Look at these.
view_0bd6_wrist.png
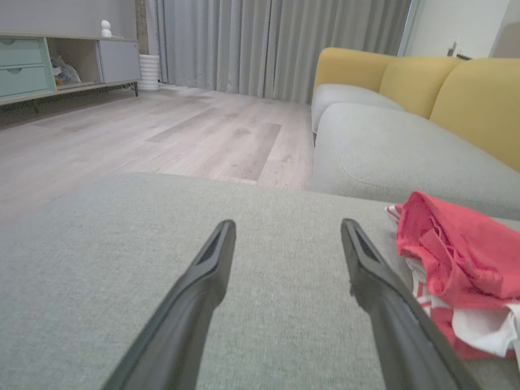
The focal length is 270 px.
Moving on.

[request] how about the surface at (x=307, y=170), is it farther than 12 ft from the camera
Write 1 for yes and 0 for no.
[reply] 0
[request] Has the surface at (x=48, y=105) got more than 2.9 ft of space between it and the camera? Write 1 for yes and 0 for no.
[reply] 1
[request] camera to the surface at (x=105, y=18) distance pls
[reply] 8.4 ft.
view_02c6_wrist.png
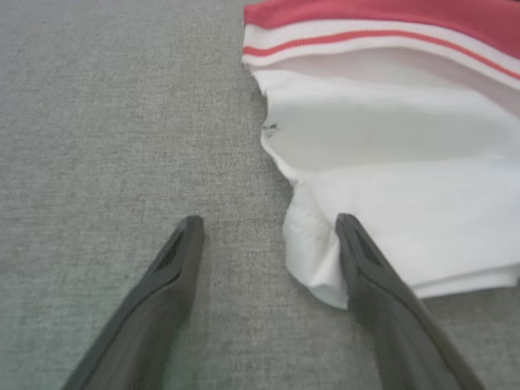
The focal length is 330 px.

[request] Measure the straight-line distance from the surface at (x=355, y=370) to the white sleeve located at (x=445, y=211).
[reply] 0.2 ft.
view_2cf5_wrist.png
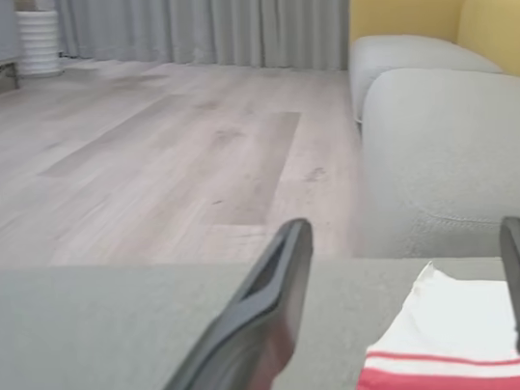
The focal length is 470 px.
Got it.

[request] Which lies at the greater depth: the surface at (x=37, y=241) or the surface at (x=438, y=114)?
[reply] The surface at (x=37, y=241).
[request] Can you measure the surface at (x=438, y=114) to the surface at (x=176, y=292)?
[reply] 2.2 ft.
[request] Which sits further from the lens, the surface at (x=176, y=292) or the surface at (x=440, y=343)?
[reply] The surface at (x=176, y=292).
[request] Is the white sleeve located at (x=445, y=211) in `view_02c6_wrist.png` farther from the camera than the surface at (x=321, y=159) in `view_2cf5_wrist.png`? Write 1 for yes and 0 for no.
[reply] 0
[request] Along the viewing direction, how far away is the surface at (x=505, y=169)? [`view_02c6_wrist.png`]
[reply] 0.4 ft.
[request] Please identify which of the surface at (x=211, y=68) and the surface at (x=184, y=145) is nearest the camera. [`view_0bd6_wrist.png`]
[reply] The surface at (x=184, y=145).
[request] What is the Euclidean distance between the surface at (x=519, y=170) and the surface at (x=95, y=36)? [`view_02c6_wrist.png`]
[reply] 0.7 ft.
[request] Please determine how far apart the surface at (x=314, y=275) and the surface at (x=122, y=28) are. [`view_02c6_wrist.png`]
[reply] 0.6 ft.
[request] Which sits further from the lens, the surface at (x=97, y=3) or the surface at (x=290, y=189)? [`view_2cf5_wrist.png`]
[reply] The surface at (x=97, y=3).
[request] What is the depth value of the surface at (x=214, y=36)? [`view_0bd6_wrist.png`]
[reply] 10.8 ft.
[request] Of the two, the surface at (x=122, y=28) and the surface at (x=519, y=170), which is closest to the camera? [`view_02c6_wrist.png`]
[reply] The surface at (x=519, y=170).
